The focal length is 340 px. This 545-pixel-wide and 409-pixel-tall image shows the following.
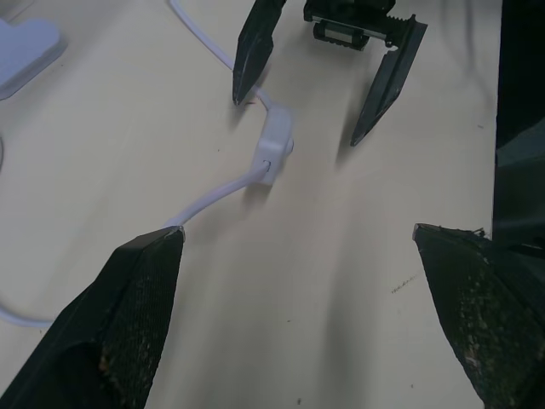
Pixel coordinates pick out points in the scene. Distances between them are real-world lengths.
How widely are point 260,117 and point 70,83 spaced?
150 millimetres

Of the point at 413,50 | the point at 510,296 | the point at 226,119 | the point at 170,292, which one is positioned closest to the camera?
the point at 510,296

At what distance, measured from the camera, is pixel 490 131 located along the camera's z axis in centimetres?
22.2

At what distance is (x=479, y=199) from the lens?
0.646 ft

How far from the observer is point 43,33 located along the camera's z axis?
0.846ft

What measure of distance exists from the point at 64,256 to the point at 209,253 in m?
0.082

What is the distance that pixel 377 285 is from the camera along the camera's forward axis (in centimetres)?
17.4

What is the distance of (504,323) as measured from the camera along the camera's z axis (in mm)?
65

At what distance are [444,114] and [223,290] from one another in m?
0.186

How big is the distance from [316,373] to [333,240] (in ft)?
0.222

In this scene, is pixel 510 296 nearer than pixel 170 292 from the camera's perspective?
Yes

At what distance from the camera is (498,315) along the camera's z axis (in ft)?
0.218

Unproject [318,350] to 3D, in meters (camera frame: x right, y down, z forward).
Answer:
(0.022, 0.069, 0.160)

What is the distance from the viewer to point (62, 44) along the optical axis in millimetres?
265

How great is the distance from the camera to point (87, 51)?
26.6 centimetres

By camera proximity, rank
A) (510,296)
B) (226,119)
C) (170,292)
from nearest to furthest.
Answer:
(510,296), (170,292), (226,119)

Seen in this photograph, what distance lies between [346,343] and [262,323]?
1.63 inches

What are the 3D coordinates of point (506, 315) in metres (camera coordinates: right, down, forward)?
(0.045, 0.021, 0.064)

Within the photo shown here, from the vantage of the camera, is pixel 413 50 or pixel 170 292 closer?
pixel 170 292

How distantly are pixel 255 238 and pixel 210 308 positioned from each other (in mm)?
44

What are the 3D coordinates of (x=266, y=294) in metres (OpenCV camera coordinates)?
(-0.003, 0.046, 0.173)

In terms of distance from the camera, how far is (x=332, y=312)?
168 mm

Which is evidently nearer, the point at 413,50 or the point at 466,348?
the point at 466,348
